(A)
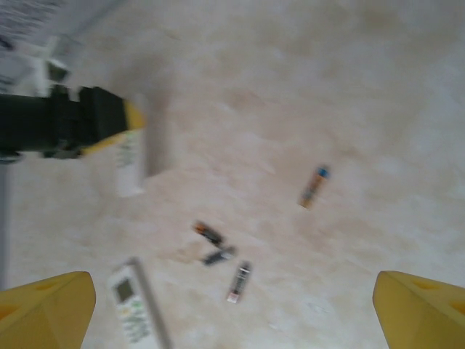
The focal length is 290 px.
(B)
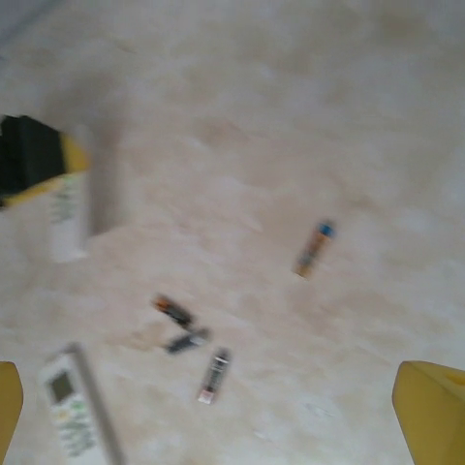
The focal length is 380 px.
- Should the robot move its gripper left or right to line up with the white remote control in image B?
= left
